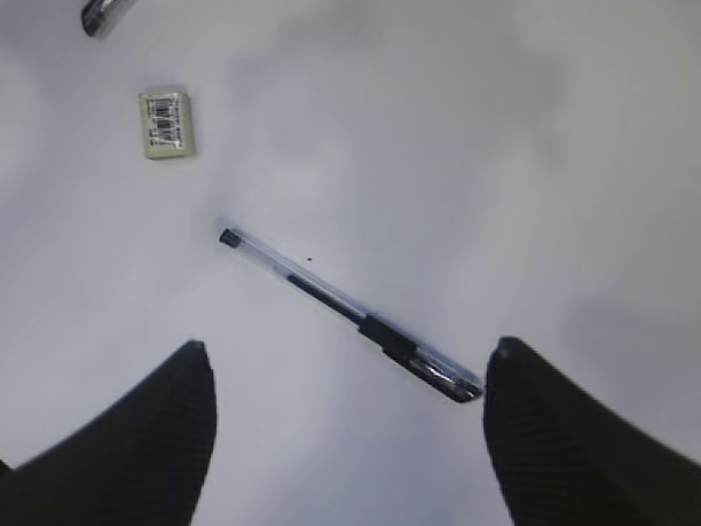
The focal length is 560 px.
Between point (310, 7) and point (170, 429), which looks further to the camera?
point (310, 7)

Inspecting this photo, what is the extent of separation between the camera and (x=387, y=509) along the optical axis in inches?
11.55

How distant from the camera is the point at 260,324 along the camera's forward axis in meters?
0.291

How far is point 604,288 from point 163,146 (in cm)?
22.8

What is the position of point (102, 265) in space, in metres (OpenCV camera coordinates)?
(-0.129, 0.001, 0.294)

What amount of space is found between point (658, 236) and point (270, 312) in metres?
0.195

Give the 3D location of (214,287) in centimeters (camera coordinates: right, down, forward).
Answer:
(-7.0, 1.2, 29.1)

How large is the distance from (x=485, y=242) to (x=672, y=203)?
0.092 meters

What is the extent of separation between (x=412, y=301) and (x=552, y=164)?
9.7 cm

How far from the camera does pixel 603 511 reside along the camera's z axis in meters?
0.071

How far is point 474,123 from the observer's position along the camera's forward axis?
0.910 ft

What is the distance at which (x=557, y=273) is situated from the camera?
28.0cm

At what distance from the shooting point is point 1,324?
0.301 m

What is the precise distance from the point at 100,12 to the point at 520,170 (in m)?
0.224

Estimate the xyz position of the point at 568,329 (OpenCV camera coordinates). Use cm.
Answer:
(10.8, 3.3, 28.1)

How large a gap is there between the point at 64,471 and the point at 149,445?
14 millimetres

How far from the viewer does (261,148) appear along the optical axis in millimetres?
284

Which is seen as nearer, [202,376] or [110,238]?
[202,376]

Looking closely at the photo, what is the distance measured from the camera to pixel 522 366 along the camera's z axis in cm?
10.2

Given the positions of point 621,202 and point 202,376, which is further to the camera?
point 621,202

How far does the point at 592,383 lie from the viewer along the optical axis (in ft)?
0.925
